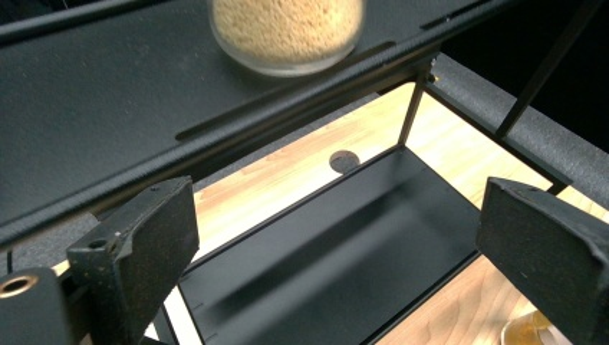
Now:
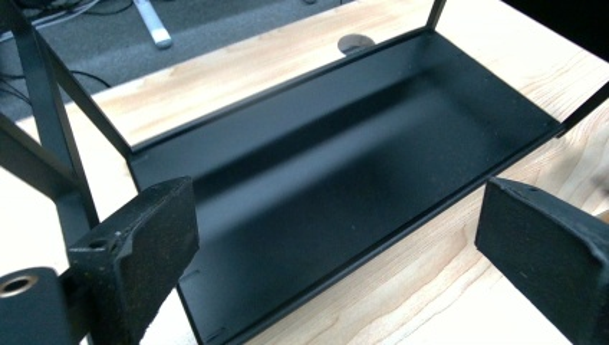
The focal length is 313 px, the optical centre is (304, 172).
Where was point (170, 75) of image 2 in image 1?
[200, 198]
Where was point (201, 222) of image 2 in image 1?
[235, 331]
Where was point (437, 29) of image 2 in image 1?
[407, 145]
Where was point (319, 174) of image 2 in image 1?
[319, 286]
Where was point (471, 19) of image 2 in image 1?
[434, 131]
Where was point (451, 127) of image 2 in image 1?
[418, 237]
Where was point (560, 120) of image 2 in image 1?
hidden
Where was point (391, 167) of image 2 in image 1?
[373, 276]
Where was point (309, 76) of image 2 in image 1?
[308, 198]
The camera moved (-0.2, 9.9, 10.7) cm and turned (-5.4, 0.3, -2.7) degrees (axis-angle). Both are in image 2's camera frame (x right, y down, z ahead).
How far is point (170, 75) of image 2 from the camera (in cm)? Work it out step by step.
Same point in image 1: (200, 198)
Lens distortion: small
Corrected for the turn = (200, 198) rotated by (5.4, -0.3, 2.7) degrees = (198, 164)
Shift in y = 164 - 75 = 89 px
Pixels from centre = 164 - 172 = -8 px
Depth = (focal length × move down - pixels from centre × move ahead) / shift = (313 × 9.9 - (-8) × 10.7) / 89 = (3098.7 - (-85.6)) / 89 = 3184.3 / 89 = 35.8 cm
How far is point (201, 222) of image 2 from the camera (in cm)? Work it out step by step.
Same point in image 1: (235, 331)
Lens distortion: small
Corrected for the turn = (235, 331) rotated by (5.4, -0.3, 2.7) degrees = (230, 292)
Shift in y = 292 - 222 = 70 px
Pixels from centre = 292 - 172 = 120 px
Depth = (focal length × move down - pixels from centre × move ahead) / shift = (313 × 9.9 - 120 × 10.7) / 70 = (3098.7 - 1284) / 70 = 1814.7 / 70 = 25.9 cm
